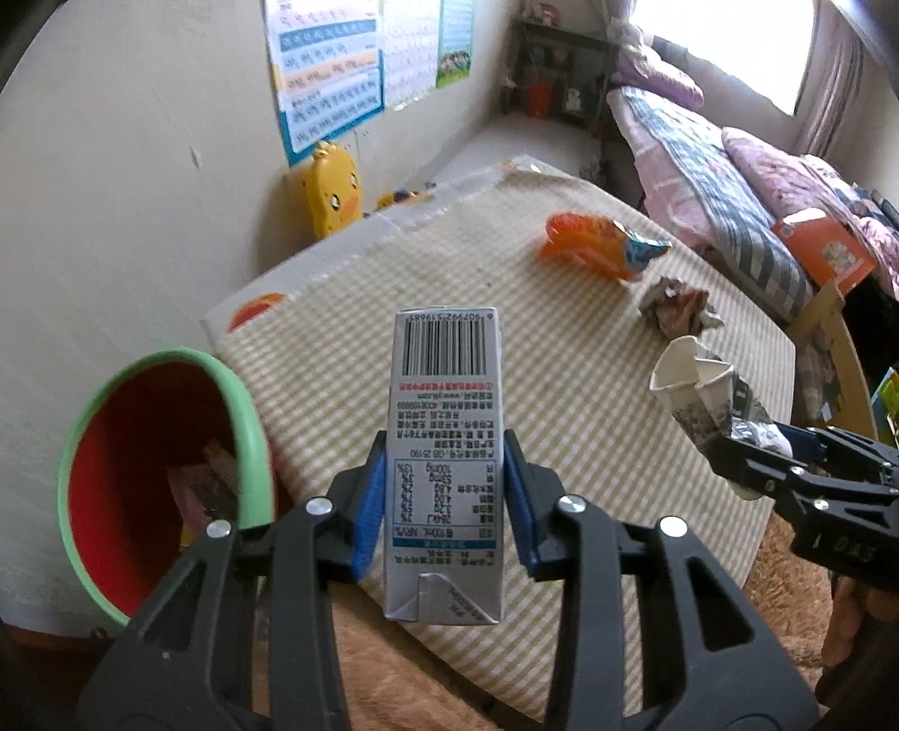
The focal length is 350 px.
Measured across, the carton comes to 0.037 m.
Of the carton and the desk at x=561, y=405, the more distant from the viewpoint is the desk.
